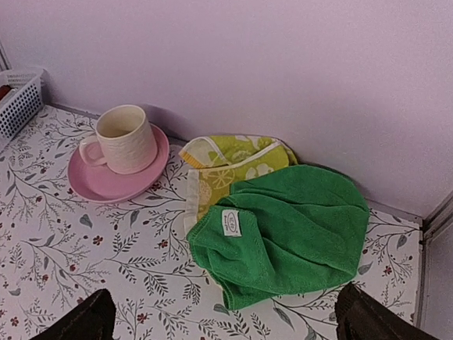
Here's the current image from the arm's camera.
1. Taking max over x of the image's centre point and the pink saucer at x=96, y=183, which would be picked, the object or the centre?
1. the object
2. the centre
2
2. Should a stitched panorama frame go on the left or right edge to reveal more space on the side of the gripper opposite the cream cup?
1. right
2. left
1
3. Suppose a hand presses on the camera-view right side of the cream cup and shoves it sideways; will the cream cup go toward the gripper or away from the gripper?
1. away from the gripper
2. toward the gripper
1
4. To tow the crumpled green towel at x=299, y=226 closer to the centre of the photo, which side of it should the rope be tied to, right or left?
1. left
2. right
1
